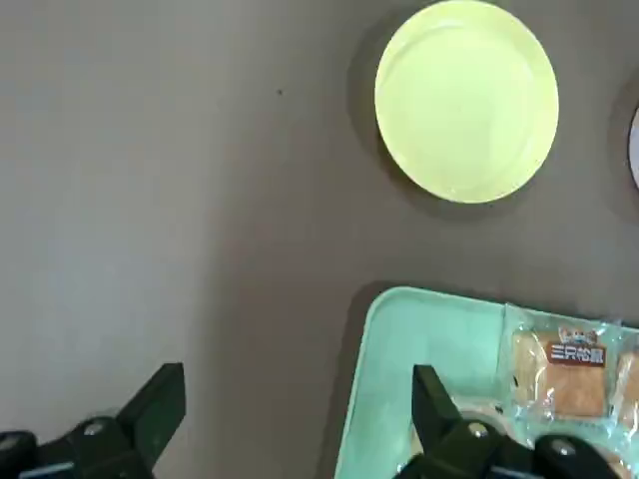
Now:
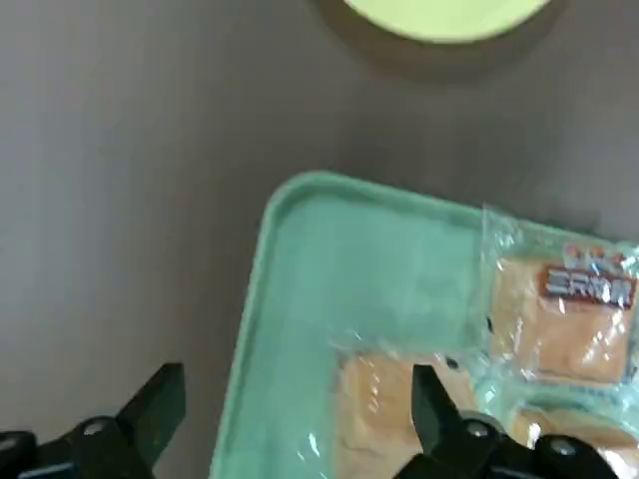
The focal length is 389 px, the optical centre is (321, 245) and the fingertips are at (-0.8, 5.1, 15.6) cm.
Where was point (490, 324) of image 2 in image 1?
[516, 381]
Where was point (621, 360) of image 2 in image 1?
[603, 401]
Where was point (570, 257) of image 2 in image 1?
[563, 336]
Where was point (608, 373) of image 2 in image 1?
[596, 411]
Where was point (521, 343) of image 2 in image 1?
[539, 393]
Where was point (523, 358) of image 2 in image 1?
[541, 404]
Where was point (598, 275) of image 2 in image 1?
[582, 346]
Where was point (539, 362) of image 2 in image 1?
[552, 406]
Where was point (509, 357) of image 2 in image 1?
[532, 403]
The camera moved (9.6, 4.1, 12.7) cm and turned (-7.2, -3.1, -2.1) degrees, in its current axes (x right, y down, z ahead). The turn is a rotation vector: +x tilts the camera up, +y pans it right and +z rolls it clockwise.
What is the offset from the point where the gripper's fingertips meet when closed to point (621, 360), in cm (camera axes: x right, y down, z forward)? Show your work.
In image 1: (603, 401)
Lens distortion: small
Corrected for the turn = (603, 401) rotated by (7.2, 3.1, 2.1) degrees = (618, 362)
Disparity in x = 618 - 621 = -3 px, too small to triangulate
Depth ≈ 23.3 cm
Right of the camera ≈ 18.2 cm
Down from the camera ≈ 7.0 cm
Offset = (right, down, depth) - fingertips = (18.2, 7.0, 23.3) - (-0.8, 5.1, 15.6) = (19.0, 1.9, 7.7) cm
Would closing now pinch that exact spot? no
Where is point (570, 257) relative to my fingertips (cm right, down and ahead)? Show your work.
In image 1: (563, 336)
Lens distortion: small
Corrected for the turn = (563, 336) rotated by (7.2, 3.1, 2.1) degrees = (584, 297)
Disparity in y = 297 - 257 = 40 px
Pixels from centre = 297 - 245 = 52 px
Depth = (focal length · move down - pixels from centre · move ahead) / disparity = (389 · 4.1 - 52 · 12.7) / 40 = (1594.9 - 660.4) / 40 = 934.5 / 40 = 23.4 cm
Right of the camera ≈ 15.2 cm
Down from the camera ≈ 0.8 cm
Offset = (right, down, depth) - fingertips = (15.2, 0.8, 23.4) - (-0.8, 5.1, 15.6) = (16.0, -4.3, 7.8) cm
Would closing now pinch that exact spot? no
